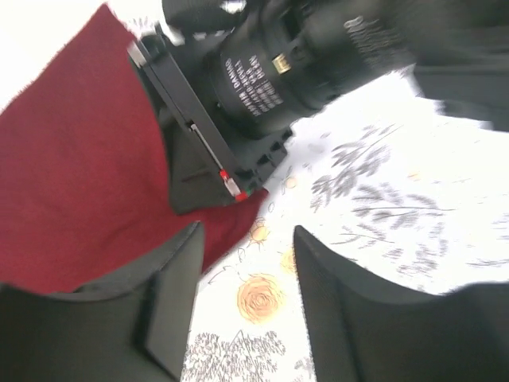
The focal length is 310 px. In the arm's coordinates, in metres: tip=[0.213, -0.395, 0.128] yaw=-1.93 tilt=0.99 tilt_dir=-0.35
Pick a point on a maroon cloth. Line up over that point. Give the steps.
Maroon cloth: pixel (85, 208)
Where the gripper would land: (247, 231)
Error right in the picture: about -0.122 m
Error up in the picture: about 0.015 m
Picture right, in the arm's axes = (cos(yaw), sin(yaw)) = (cos(-1.93), sin(-1.93)) = (-0.352, -0.936)
Picture up, in the arm's axes = (-sin(yaw), cos(yaw)) = (0.936, -0.352)
Move = error right * picture right + error up * picture up = -0.122 * (-0.352, -0.936) + 0.015 * (0.936, -0.352) = (0.057, 0.109) m
Target = tip + move = (0.213, -0.395) + (0.057, 0.109) = (0.270, -0.286) m
Distance to move = sqrt(0.057^2 + 0.109^2) = 0.123 m
Lined up already (within 0.02 m)? 0.123 >= 0.02, so no
